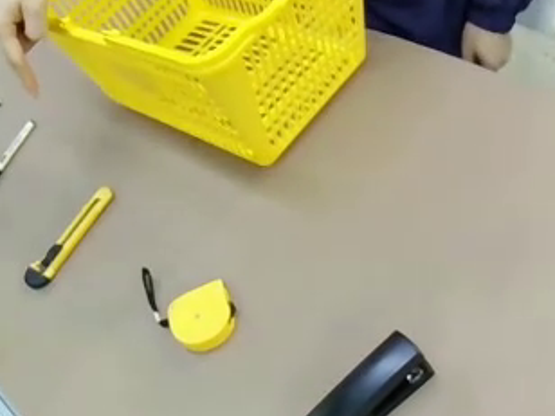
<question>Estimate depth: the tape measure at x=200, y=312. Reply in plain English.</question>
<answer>By my estimate, the tape measure at x=200, y=312 is 59 centimeters from the camera.</answer>
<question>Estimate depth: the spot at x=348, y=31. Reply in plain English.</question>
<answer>By my estimate, the spot at x=348, y=31 is 68 centimeters from the camera.</answer>
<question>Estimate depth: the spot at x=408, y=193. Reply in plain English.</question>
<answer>By my estimate, the spot at x=408, y=193 is 63 centimeters from the camera.</answer>
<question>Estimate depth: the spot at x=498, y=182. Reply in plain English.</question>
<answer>By my estimate, the spot at x=498, y=182 is 61 centimeters from the camera.</answer>
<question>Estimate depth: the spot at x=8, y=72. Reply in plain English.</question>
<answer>By my estimate, the spot at x=8, y=72 is 99 centimeters from the camera.</answer>
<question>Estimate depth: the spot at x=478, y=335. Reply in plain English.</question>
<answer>By my estimate, the spot at x=478, y=335 is 52 centimeters from the camera.</answer>
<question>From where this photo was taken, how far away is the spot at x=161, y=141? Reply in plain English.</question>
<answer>From the lens, the spot at x=161, y=141 is about 77 centimeters away.</answer>
